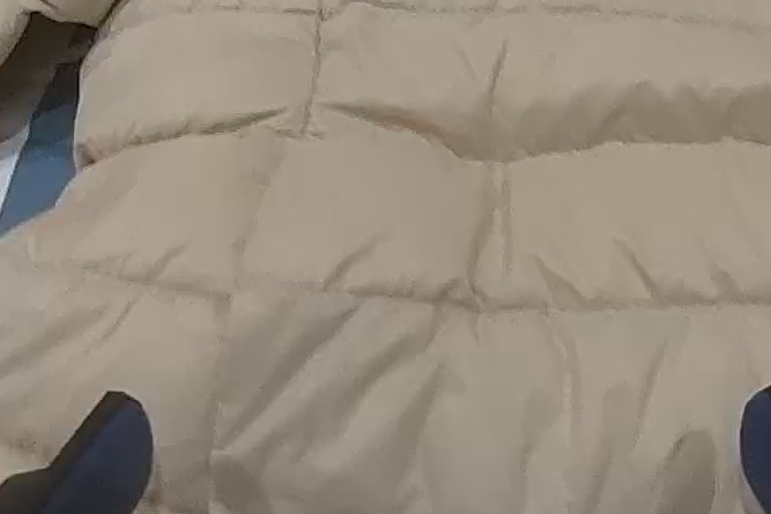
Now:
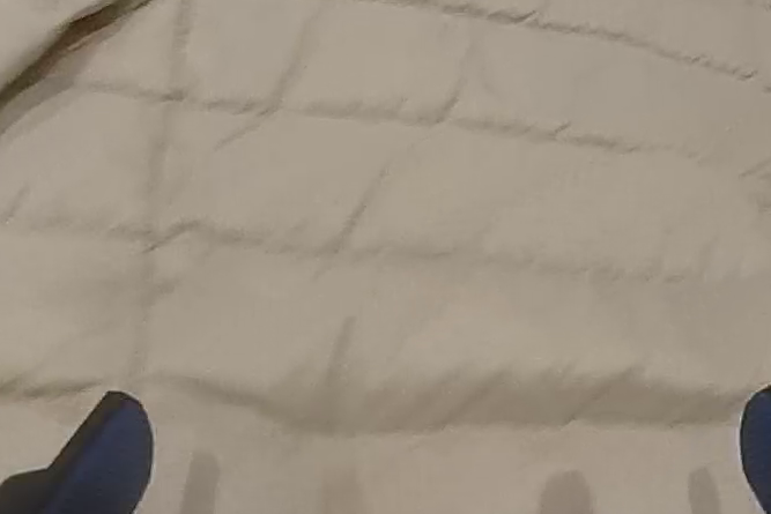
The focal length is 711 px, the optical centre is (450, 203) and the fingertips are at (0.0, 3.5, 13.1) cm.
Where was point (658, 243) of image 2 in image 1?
out of view
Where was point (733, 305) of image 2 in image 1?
out of view
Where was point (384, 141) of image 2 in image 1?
out of view
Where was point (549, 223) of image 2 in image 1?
out of view
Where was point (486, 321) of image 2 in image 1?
[628, 46]
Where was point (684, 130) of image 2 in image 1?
out of view
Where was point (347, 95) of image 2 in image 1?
out of view
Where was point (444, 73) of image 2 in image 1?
out of view
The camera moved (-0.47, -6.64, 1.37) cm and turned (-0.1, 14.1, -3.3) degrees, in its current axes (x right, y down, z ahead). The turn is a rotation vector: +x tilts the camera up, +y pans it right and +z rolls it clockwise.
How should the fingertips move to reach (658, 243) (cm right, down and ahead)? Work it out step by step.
Match in image 1: out of view, so can't triangulate
Depth ≈ 19.5 cm
Right of the camera ≈ 5.9 cm
Down from the camera ≈ 1.1 cm
Offset = (right, down, depth) − fingertips = (5.9, 1.1, 19.5) − (0.0, 3.5, 13.1) = (5.9, -2.4, 6.4) cm
Is that point where the fingertips would close? no
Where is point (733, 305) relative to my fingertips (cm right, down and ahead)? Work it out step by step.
Match in image 1: out of view, so can't triangulate
Depth ≈ 18.9 cm
Right of the camera ≈ 8.0 cm
Down from the camera ≈ 2.9 cm
Offset = (right, down, depth) − fingertips = (8.0, 2.9, 18.9) − (0.0, 3.5, 13.1) = (8.0, -0.6, 5.8) cm
Is that point where the fingertips would close? no
